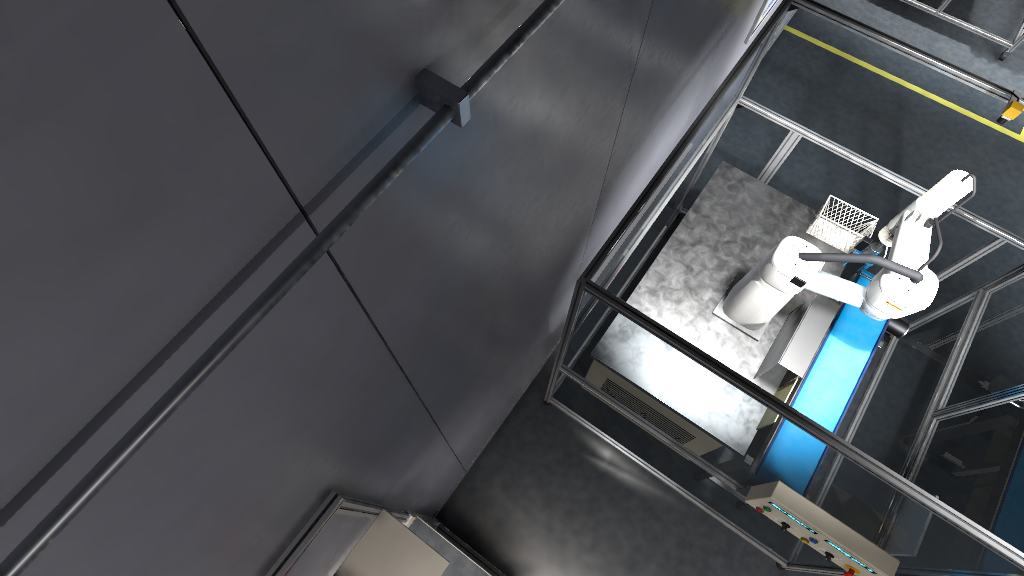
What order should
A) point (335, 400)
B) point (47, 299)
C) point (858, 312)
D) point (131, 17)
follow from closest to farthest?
point (131, 17) < point (47, 299) < point (335, 400) < point (858, 312)

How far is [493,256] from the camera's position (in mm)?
1317

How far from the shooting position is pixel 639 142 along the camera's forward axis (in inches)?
80.79

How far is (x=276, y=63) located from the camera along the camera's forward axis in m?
0.48

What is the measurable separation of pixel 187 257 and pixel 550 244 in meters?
1.30

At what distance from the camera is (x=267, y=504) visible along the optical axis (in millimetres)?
1000

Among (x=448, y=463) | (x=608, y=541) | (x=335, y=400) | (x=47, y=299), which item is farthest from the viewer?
(x=608, y=541)

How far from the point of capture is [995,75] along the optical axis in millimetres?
4293

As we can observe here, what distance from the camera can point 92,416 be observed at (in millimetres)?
528

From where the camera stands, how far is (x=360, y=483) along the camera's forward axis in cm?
143.6

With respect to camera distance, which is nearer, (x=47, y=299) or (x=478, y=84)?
(x=47, y=299)

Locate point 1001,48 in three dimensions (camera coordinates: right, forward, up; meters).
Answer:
(3.740, 4.401, 1.830)

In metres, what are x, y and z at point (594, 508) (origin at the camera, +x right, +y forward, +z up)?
(0.440, 3.070, -1.175)

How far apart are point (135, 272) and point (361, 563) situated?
1326 millimetres

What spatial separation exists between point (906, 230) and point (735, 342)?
32.11 inches

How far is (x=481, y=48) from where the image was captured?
75.2cm

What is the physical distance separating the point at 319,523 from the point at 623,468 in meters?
2.25

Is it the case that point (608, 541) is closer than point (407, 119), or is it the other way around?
point (407, 119)

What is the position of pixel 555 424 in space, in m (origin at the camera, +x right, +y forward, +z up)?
(0.245, 3.244, -0.769)

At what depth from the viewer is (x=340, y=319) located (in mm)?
843

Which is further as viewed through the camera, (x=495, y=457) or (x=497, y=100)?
(x=495, y=457)

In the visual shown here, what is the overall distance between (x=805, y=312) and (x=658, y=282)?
2.130 ft

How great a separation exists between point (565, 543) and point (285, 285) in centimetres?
281.7
